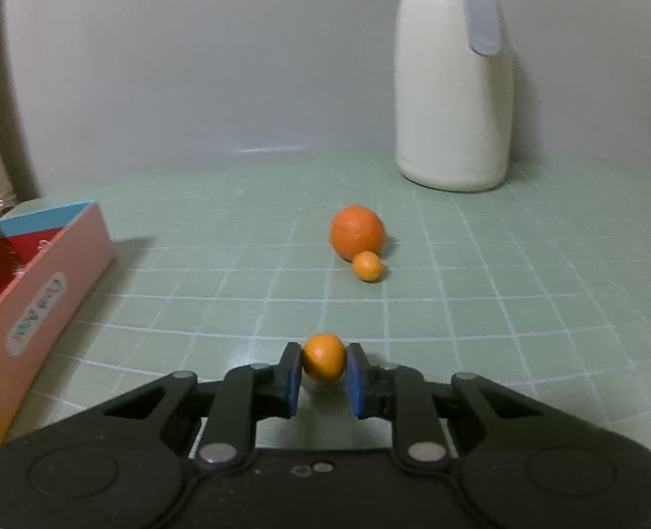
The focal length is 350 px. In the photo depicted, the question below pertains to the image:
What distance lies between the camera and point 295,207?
0.34 meters

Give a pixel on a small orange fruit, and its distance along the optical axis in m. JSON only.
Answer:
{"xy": [323, 355], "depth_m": 0.133}

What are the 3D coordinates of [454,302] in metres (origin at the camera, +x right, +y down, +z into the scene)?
(0.080, 0.023, 0.211)

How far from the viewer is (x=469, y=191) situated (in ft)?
1.14

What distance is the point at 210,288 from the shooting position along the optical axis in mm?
244

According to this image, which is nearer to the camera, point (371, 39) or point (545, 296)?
point (545, 296)

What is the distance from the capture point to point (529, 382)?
15.3 cm

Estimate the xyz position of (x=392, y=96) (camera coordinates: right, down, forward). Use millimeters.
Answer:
(87, -219, 421)

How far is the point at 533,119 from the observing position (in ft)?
1.32

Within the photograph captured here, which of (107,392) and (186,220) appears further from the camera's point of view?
(186,220)

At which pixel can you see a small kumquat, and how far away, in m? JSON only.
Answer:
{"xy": [368, 266], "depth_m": 0.227}

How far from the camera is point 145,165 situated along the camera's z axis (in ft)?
1.71

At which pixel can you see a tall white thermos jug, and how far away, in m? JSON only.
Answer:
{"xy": [453, 86], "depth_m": 0.284}

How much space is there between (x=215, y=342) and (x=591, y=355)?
8.74 inches

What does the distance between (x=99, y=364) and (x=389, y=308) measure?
186 millimetres

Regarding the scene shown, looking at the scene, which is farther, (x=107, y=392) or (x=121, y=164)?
(x=121, y=164)

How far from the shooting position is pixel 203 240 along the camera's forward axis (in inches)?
11.99

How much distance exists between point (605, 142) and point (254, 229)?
51.9 cm

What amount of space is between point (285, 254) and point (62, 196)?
508mm

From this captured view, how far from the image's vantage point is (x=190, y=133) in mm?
484
